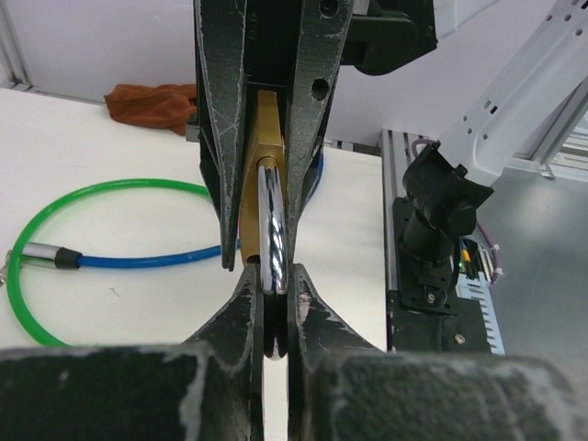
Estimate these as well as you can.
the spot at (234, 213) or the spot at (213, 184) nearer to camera the spot at (234, 213)
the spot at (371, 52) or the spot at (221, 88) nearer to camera the spot at (221, 88)
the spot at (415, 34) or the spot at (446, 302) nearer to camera the spot at (415, 34)
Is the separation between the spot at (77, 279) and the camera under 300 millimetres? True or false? false
